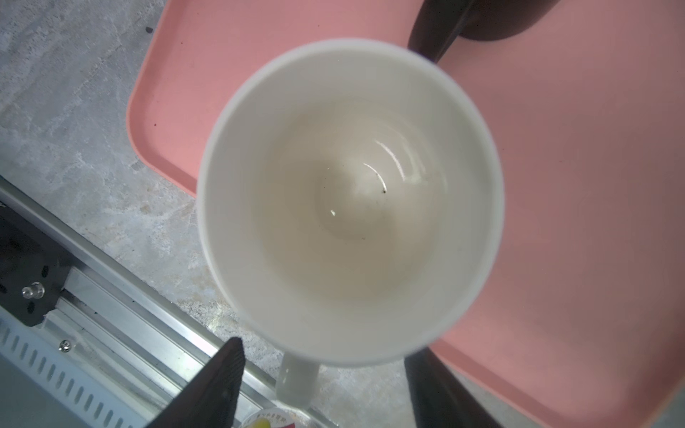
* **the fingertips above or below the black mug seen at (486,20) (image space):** below
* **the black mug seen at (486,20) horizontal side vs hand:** right
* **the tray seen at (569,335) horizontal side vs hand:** right
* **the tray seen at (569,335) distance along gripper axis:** 39 millimeters
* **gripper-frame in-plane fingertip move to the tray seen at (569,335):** 155 millimeters right, 43 millimeters down
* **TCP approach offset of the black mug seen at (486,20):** 98 millimeters
